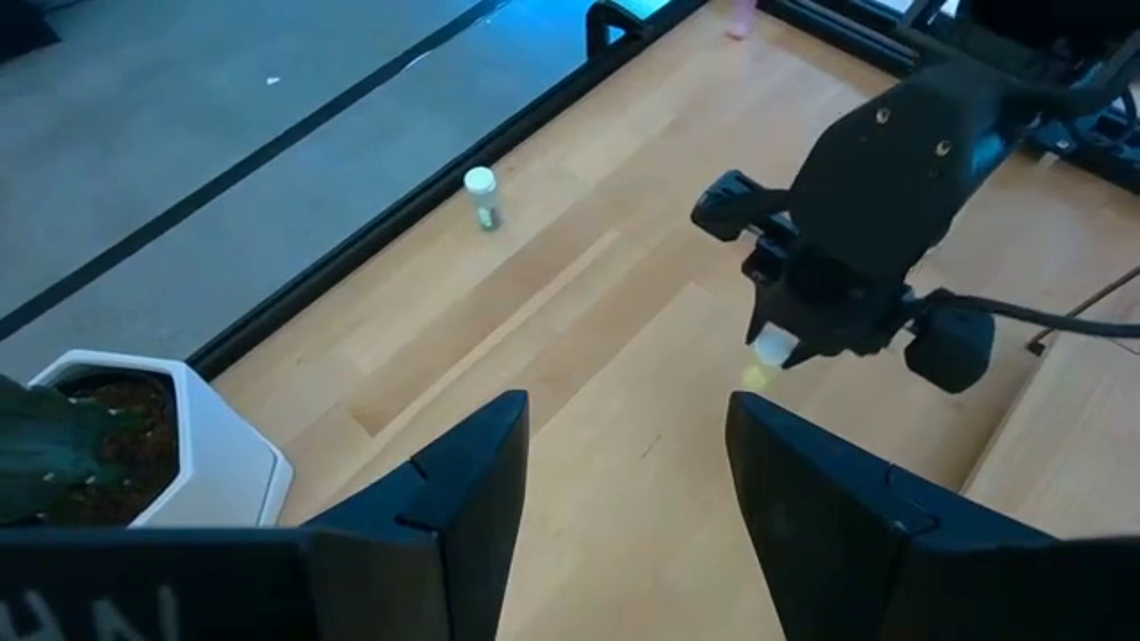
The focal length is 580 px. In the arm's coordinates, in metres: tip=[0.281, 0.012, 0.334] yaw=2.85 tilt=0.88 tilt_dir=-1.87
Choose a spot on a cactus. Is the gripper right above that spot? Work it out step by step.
Cactus: pixel (57, 426)
Going straight down, the gripper lands at: (585, 601)
Gap right in the picture ≈ -0.281 m
Gap up in the picture ≈ 0.066 m
Picture right, in the arm's axes = (cos(yaw), sin(yaw)) = (cos(2.85), sin(2.85)) = (-0.958, 0.287)
Picture up, in the arm's axes = (-sin(yaw), cos(yaw)) = (-0.287, -0.958)
Move = gap right * picture right + gap up * picture up = -0.281 * (-0.958, 0.287) + 0.066 * (-0.287, -0.958) = (0.250, -0.144) m
New position = tip + move = (0.281, 0.012) + (0.250, -0.144) = (0.531, -0.132) m
Distance to move = sqrt(0.250^2 + (-0.144)^2) = 0.289 m
Lined up (within 0.02 m)? 0.289 >= 0.02, so no
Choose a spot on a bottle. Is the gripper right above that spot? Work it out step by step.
Bottle: pixel (481, 186)
Going straight down, the gripper lands at: (585, 601)
Gap right in the picture ≈ -0.092 m
Gap up in the picture ≈ 0.328 m
Picture right, in the arm's axes = (cos(yaw), sin(yaw)) = (cos(2.85), sin(2.85)) = (-0.958, 0.287)
Picture up, in the arm's axes = (-sin(yaw), cos(yaw)) = (-0.287, -0.958)
Move = gap right * picture right + gap up * picture up = -0.092 * (-0.958, 0.287) + 0.328 * (-0.287, -0.958) = (-0.006, -0.341) m
New position = tip + move = (0.281, 0.012) + (-0.006, -0.341) = (0.275, -0.329) m
Distance to move = sqrt((-0.006)^2 + (-0.341)^2) = 0.341 m
Lined up (within 0.02 m)? 0.341 >= 0.02, so no
